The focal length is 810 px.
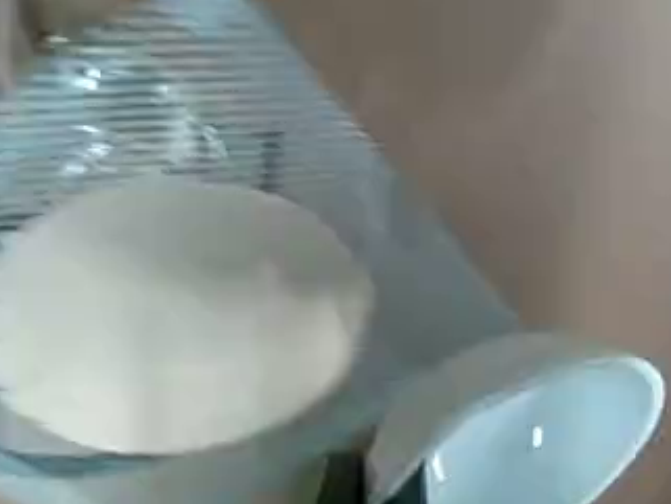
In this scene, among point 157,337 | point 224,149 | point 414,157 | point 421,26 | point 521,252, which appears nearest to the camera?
point 224,149

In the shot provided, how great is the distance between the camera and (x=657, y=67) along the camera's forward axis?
1.058 feet

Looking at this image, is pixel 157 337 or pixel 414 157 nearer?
pixel 157 337

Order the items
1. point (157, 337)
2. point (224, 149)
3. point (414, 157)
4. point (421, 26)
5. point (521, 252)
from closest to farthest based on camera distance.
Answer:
1. point (224, 149)
2. point (157, 337)
3. point (421, 26)
4. point (414, 157)
5. point (521, 252)

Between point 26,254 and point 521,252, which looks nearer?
point 26,254

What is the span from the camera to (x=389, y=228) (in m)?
0.158

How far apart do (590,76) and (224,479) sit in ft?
0.702

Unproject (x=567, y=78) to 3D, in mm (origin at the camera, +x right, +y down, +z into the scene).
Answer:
(94, -70, 318)

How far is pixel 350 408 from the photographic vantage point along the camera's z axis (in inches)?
7.61

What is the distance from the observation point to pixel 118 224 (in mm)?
166

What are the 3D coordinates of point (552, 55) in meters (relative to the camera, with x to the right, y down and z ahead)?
(0.085, -0.077, 0.310)

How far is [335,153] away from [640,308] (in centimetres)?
30.4

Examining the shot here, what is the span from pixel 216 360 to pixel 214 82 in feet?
0.218

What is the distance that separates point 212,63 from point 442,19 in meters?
0.164

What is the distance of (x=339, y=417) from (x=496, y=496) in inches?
1.78

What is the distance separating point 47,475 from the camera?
20.5 centimetres

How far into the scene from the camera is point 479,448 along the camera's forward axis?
15.9cm

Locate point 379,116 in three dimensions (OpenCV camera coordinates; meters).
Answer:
(0.017, -0.052, 0.312)

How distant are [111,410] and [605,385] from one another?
111mm

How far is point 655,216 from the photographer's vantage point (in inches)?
14.80

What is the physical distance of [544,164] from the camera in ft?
1.123

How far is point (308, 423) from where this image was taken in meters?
0.197

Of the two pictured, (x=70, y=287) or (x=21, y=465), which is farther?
(x=21, y=465)
